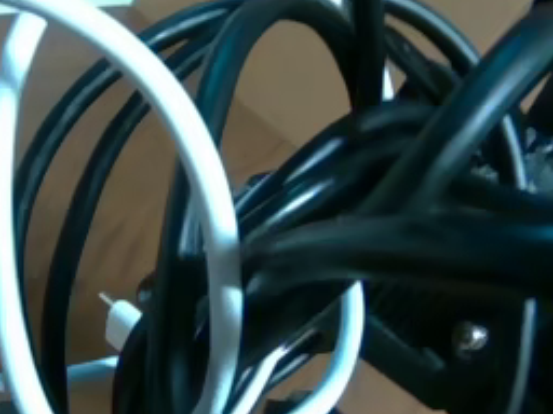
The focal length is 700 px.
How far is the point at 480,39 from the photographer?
2.534 ft

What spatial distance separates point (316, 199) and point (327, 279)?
24 millimetres

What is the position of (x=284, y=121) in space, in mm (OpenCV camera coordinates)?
(6, -108, 899)

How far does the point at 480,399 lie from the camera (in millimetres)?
177

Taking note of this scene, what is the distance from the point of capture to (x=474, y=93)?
8.2 cm

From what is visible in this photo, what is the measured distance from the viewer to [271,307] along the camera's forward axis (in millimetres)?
87

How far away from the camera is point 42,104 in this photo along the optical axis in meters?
0.657

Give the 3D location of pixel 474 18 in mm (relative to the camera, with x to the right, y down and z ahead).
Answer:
(200, -197, 769)

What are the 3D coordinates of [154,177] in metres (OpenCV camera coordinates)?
(-0.120, -0.028, 0.675)

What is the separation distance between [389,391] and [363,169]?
0.566 meters

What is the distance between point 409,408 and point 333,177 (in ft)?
1.876

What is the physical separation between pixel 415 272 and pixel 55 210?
51.9cm

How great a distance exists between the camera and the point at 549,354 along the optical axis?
185 mm

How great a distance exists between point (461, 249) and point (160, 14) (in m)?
0.926

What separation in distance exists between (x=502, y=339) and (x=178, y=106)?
11.5 centimetres

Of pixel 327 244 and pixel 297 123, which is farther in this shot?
pixel 297 123

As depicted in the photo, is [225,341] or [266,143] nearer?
[225,341]

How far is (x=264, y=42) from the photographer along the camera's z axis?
2.873ft

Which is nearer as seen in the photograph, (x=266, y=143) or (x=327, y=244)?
(x=327, y=244)

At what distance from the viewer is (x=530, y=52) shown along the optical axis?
3.31 inches

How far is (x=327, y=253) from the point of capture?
0.265ft
